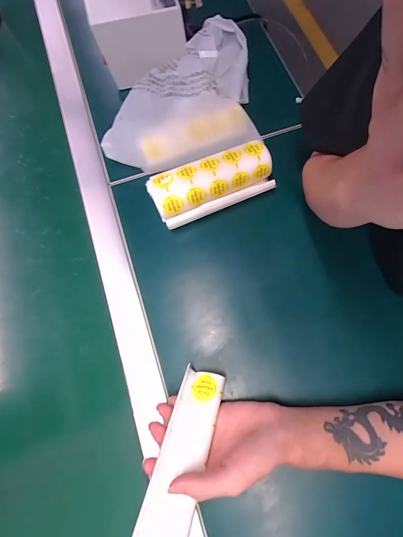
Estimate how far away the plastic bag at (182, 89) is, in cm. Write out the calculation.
Endpoints: (101, 139), (248, 88)
Real span ~ 24.5 cm
Span in the image = sqrt((248 - 101)**2 + (139 - 88)**2) = 156 px
Focal length ~ 280 px
Distance = focal length * real span / span in the image = 280 * 24.5 / 156 = 44.0 cm
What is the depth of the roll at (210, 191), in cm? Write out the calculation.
Endpoints: (154, 205), (271, 157)
Real span ~ 17.4 cm
Span in the image = sqrt((271 - 154)**2 + (205 - 157)**2) = 126 px
Distance = focal length * real span / span in the image = 280 * 17.4 / 126 = 38.7 cm
